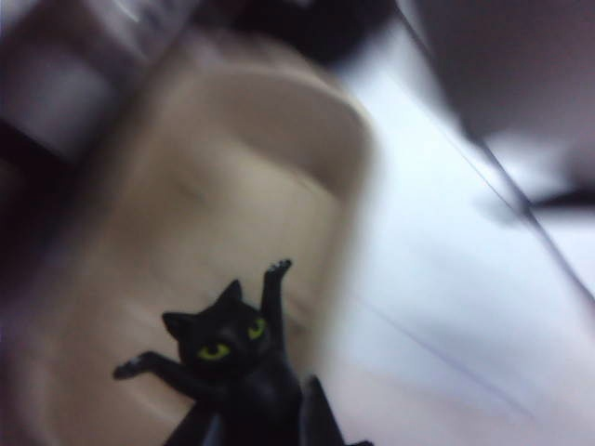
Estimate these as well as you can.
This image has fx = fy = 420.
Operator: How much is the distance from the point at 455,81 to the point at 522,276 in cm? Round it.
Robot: 12 centimetres
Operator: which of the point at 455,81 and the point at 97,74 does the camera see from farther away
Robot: the point at 455,81
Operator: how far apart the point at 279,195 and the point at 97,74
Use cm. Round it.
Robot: 10 centimetres
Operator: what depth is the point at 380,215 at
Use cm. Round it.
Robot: 23 centimetres
